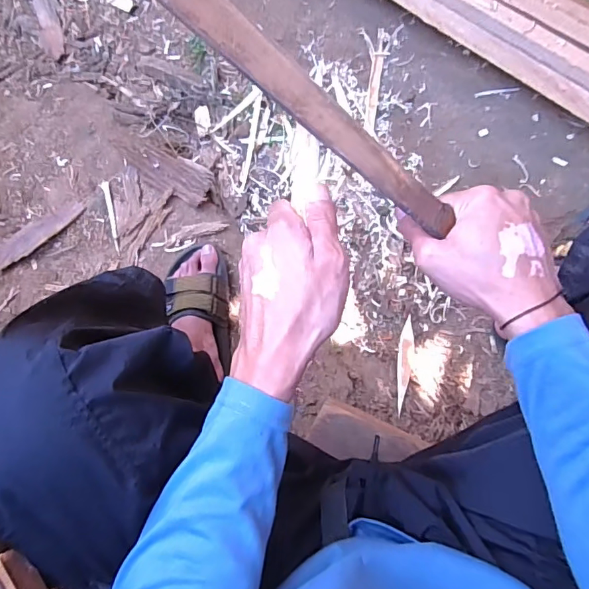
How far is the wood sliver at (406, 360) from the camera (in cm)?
77.9
